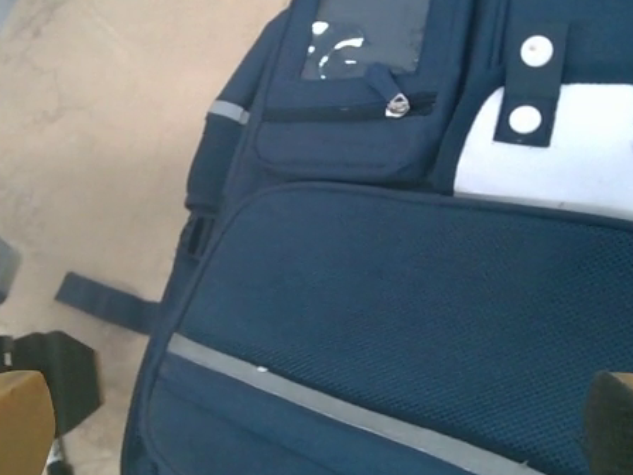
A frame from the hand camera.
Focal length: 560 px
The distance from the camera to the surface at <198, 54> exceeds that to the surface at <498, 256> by 11 inches.
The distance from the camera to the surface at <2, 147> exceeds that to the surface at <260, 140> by 10 inches.
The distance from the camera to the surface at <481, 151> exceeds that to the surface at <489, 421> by 2 inches.
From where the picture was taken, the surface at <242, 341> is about 11 inches away.
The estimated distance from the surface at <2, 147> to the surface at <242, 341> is 18 inches.
